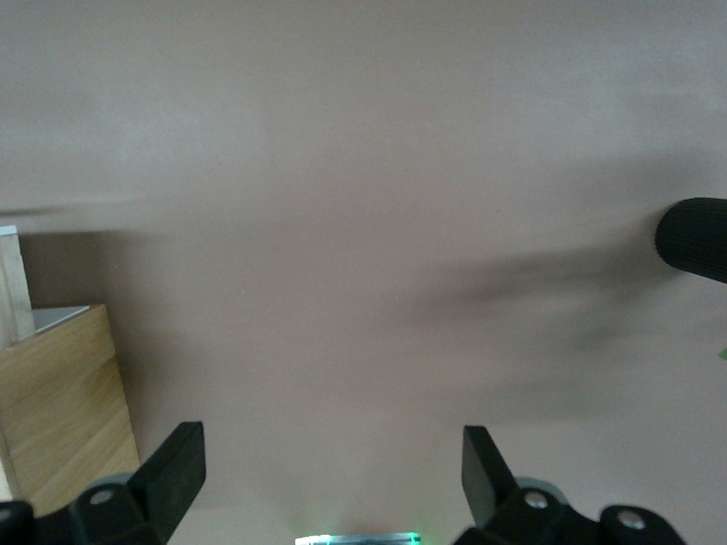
The z-distance from the camera to the cabinet @ <57, 409> is 49 centimeters.
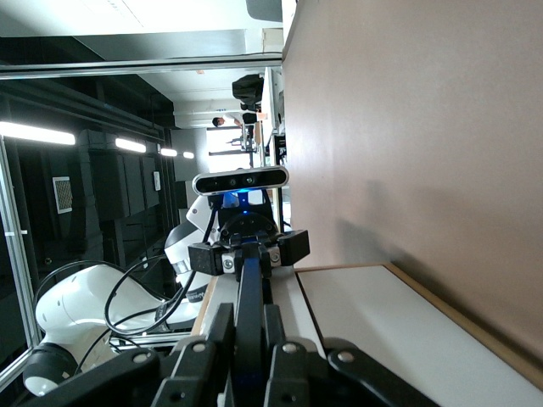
The z-distance from the camera to the spot at pixel <441, 23> is 26 centimeters.
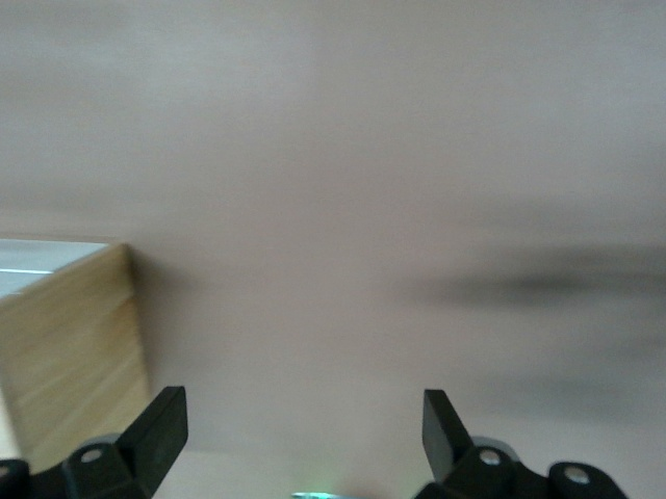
The z-distance from the camera to the spot at pixel <482, 466> is 10 centimeters.
